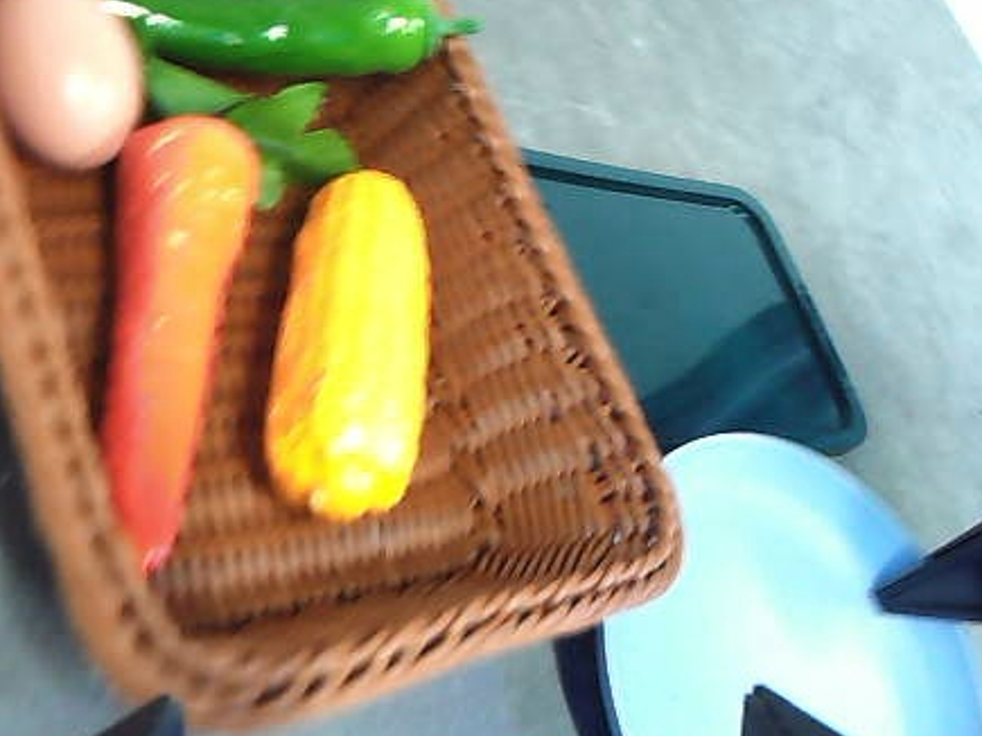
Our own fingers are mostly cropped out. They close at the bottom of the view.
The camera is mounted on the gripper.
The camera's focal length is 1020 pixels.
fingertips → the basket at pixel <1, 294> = 6.8 inches
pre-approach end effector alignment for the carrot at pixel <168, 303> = left: 3.4 inches, then up: 0.6 inches
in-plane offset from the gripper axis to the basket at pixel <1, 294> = left: 4.3 inches, then up: 1.0 inches
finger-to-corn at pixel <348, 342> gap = 7.6 inches
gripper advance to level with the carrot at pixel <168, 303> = 7.2 inches
